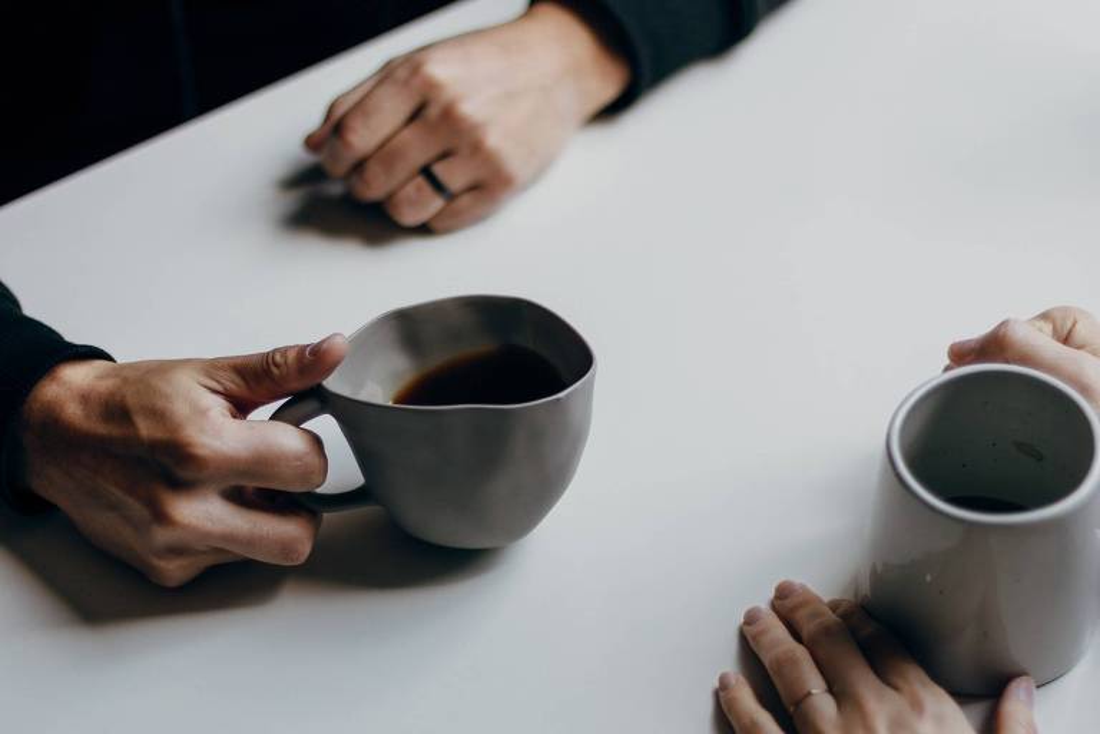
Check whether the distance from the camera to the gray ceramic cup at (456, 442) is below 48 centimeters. No
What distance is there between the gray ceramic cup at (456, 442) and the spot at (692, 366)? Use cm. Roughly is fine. Approx. 16 centimeters
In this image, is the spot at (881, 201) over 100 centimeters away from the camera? No
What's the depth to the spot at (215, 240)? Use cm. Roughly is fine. Approx. 86 centimeters
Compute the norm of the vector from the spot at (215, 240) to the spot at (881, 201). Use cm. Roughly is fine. Approx. 33 centimeters
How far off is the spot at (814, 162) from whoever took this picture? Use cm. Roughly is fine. Approx. 88 centimeters
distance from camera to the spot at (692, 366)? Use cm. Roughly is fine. Approx. 77 centimeters
